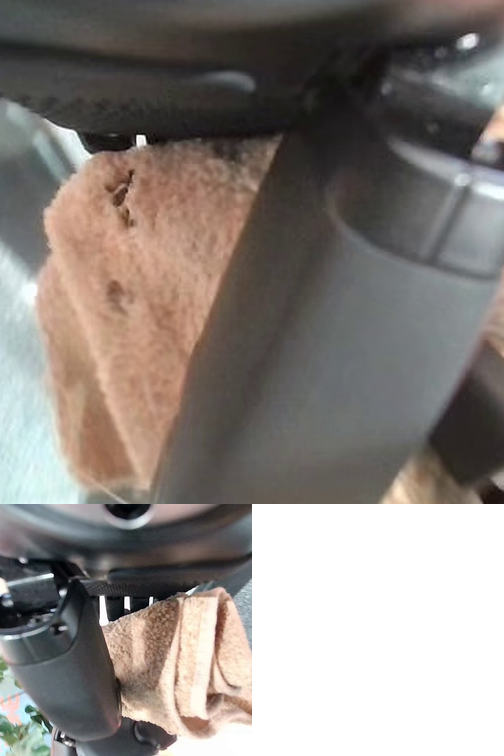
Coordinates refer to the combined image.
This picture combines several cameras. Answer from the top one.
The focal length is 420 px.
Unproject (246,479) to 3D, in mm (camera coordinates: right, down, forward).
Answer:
(-1, 37, 69)

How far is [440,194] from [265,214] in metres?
0.023

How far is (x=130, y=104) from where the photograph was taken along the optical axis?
0.060 metres

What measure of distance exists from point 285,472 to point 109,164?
6.7 cm

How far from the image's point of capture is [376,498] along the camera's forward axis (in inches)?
2.98

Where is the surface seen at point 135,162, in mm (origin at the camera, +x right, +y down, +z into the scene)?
(-24, -19, 85)

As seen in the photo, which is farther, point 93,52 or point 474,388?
point 474,388

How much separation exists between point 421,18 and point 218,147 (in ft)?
0.128

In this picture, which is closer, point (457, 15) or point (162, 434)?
point (457, 15)

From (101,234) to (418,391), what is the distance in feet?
0.211

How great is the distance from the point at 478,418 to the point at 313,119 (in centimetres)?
6.0

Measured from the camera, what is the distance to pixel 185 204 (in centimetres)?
7.9

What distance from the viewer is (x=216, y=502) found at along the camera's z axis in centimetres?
7.2

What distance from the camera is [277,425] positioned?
0.064 metres

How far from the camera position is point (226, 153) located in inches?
3.12

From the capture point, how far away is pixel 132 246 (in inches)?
3.26

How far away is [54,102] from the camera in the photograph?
6.3cm

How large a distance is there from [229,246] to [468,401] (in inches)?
1.98

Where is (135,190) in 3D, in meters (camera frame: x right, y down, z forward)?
(-0.024, -0.013, 0.083)

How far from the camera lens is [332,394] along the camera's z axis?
0.205 feet

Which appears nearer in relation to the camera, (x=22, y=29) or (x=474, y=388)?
(x=22, y=29)
